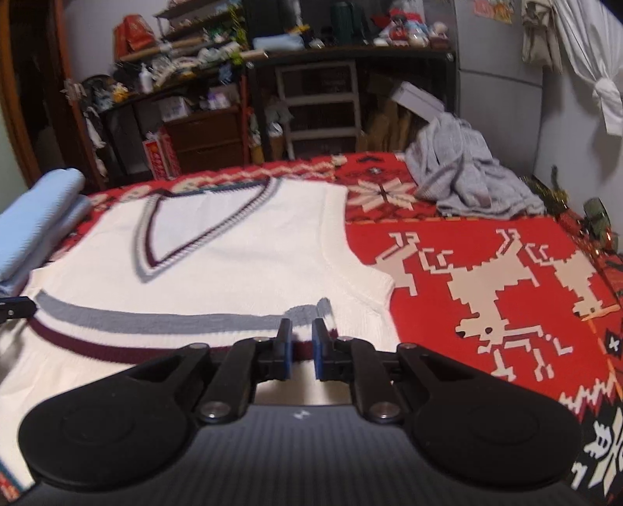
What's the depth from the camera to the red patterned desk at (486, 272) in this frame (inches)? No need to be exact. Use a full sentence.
The z-distance from the camera to the red patterned desk at (486, 272) is 8 in.

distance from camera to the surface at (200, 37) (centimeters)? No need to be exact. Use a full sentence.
Relative to the camera, the surface at (200, 37) sits at a depth of 133 cm.

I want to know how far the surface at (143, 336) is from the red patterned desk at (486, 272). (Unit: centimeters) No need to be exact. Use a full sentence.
Taking depth into account, the surface at (143, 336) and the red patterned desk at (486, 272) are 27 cm apart.

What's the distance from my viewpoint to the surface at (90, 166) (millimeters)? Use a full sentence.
The depth of the surface at (90, 166) is 1483 mm.

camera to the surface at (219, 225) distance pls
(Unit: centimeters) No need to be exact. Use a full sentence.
The range from the camera to the surface at (219, 225) is 30 cm.

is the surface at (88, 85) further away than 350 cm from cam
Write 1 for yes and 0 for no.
0

